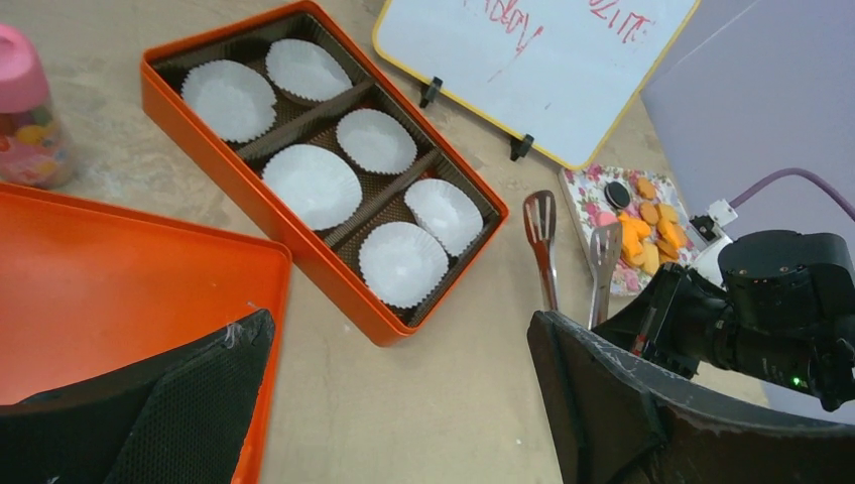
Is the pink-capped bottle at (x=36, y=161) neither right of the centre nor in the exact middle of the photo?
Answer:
yes
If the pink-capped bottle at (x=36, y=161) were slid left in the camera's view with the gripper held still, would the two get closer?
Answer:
no
